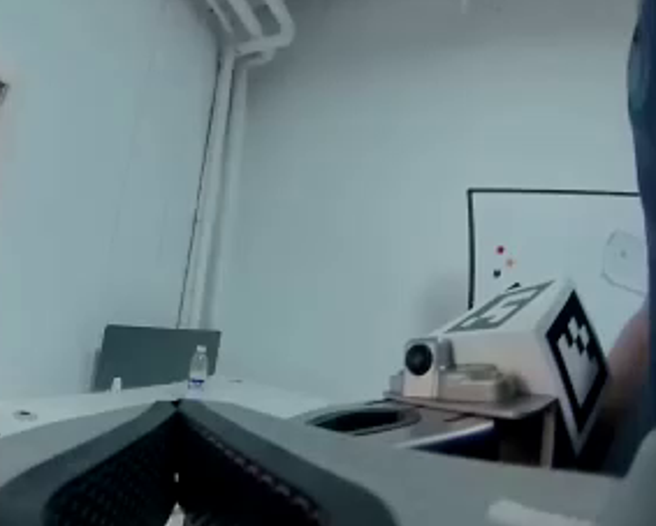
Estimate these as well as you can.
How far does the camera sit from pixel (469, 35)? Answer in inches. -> 78.2 inches.
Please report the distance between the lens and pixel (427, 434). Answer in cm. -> 12.8 centimeters.
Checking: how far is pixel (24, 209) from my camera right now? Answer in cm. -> 77.5 centimeters.
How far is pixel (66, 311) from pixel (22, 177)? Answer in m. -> 0.495 meters.
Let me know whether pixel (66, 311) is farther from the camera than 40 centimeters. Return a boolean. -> True
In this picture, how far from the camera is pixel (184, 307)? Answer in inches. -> 64.5 inches.
